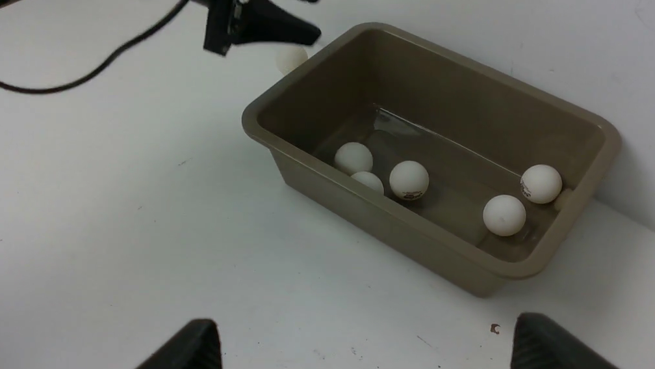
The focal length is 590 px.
<question>Report the depth value at the spot at pixel (130,319).</question>
<answer>20.4 inches</answer>
<question>Between the spot at pixel (516,163) and the spot at pixel (542,295), which is nearer the lens?</question>
<answer>the spot at pixel (542,295)</answer>
<question>The spot at pixel (423,144) — depth?</question>
<answer>26.3 inches</answer>
